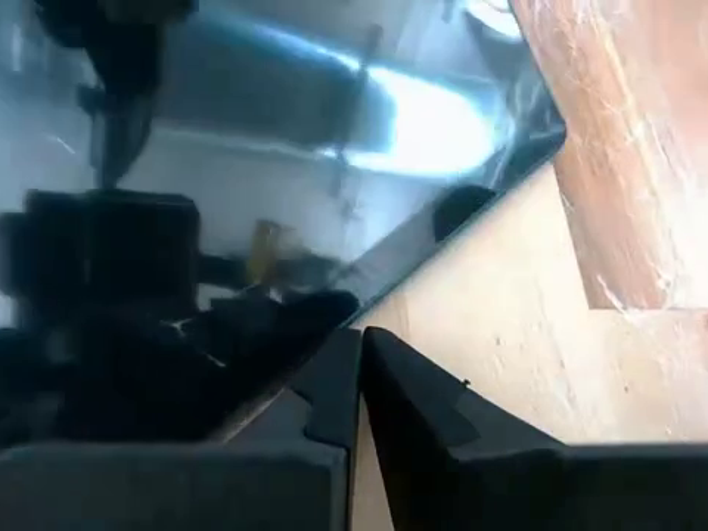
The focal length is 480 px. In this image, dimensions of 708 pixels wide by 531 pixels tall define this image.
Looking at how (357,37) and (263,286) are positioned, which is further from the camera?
(357,37)

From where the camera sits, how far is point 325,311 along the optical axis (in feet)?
0.370

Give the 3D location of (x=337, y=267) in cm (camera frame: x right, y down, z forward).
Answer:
(-0.4, 0.1, 11.7)

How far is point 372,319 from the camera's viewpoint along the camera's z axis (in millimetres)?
119

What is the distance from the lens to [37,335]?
0.096 m

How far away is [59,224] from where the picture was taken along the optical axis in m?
0.103

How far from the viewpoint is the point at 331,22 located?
13.8 cm

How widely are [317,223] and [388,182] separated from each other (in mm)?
23

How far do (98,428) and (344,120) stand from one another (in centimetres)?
9.5

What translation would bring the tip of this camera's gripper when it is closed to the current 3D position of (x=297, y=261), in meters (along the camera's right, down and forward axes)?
(-0.016, -0.021, 0.005)

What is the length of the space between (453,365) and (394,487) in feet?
0.145

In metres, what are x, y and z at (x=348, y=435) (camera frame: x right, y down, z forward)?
(-0.001, 0.022, 0.061)

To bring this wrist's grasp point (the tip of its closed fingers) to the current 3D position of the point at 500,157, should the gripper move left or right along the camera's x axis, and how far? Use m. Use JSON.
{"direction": "right", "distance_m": 0.039}

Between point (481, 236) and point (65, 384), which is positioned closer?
point (65, 384)

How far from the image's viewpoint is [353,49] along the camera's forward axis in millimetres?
137

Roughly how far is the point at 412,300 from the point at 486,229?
31 millimetres

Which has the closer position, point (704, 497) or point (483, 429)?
point (704, 497)

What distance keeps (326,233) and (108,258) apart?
2.01 inches

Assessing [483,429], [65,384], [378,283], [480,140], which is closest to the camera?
[483,429]

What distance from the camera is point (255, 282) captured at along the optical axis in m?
0.111

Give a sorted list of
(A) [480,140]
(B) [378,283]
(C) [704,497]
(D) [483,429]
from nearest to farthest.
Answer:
(C) [704,497]
(D) [483,429]
(B) [378,283]
(A) [480,140]

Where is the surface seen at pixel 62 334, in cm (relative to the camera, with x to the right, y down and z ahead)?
(-6.2, 1.5, 9.7)

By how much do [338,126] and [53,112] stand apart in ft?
0.231

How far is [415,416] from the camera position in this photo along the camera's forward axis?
6.9cm

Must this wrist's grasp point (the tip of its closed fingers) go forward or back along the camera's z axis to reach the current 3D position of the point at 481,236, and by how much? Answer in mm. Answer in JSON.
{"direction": "forward", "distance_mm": 24}

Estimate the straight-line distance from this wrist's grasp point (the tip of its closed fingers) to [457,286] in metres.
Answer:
0.033

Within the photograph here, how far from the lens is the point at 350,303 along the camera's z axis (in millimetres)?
115
